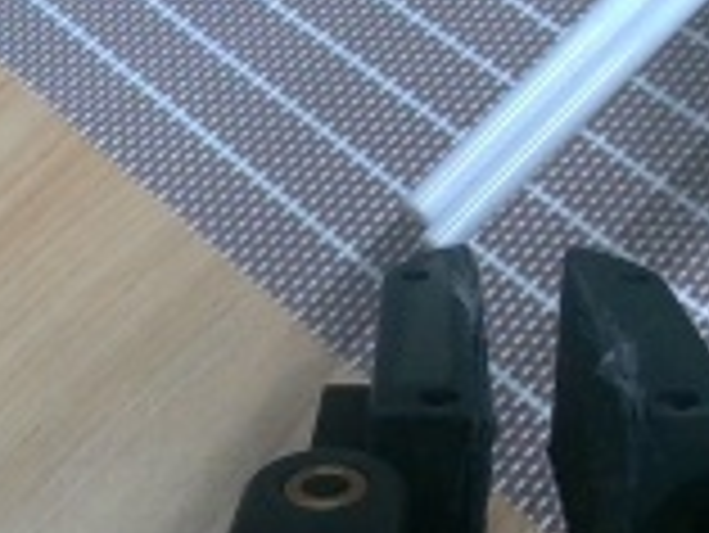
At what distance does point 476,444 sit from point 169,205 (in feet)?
0.289

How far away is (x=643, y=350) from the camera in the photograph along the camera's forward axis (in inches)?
3.25

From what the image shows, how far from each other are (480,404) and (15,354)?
3.51 inches

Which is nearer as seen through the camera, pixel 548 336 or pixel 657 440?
pixel 657 440

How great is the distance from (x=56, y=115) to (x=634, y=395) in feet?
0.387

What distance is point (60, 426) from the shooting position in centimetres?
14.1

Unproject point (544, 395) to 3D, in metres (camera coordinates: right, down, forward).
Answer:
(0.026, 0.017, 0.130)

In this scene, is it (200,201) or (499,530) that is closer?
(499,530)

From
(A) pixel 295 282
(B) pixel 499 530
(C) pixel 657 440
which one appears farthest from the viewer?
(A) pixel 295 282

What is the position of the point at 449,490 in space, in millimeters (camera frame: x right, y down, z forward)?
(8, 18, 78)

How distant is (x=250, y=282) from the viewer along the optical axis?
0.480 ft

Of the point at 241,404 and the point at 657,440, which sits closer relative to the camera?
the point at 657,440

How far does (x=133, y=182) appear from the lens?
0.157 metres

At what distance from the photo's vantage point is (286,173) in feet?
0.504

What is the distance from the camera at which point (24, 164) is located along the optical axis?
0.162 metres

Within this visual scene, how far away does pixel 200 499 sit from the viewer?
0.133 m

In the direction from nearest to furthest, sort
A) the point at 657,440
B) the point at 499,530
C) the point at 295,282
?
the point at 657,440, the point at 499,530, the point at 295,282

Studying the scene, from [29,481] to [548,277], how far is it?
0.078 metres

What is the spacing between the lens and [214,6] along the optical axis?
17.0 centimetres

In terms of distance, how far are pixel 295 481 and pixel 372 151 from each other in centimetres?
8.7

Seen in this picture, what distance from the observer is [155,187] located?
0.512ft

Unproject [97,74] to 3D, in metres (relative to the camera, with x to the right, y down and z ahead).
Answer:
(-0.042, -0.032, 0.168)
